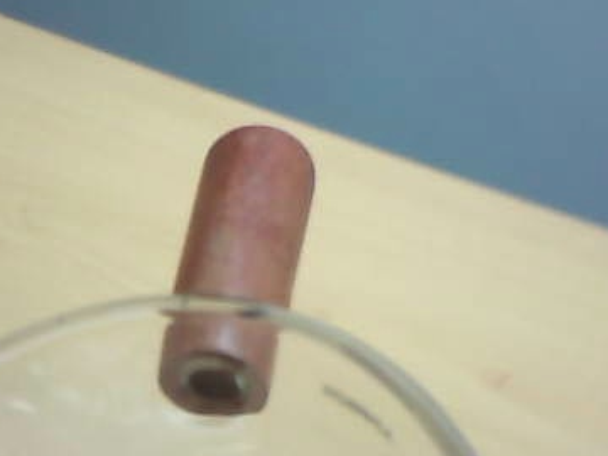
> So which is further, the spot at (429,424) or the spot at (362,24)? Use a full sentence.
From the camera's viewpoint, the farther of the spot at (429,424) and the spot at (362,24) is the spot at (362,24).
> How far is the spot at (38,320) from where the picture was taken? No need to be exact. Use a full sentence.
By my estimate, the spot at (38,320) is 34 cm from the camera.
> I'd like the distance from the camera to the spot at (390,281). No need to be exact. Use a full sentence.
In camera coordinates, the spot at (390,281) has a depth of 43 cm.
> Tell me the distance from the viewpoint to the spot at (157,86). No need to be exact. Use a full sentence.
The distance between the lens and the spot at (157,86) is 55 cm.
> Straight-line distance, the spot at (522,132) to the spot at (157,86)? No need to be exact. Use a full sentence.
From the spot at (522,132) to the spot at (157,86) it is 26 cm.
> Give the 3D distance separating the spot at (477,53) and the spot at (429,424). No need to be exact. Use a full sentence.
The actual distance between the spot at (477,53) and the spot at (429,424) is close to 26 cm.
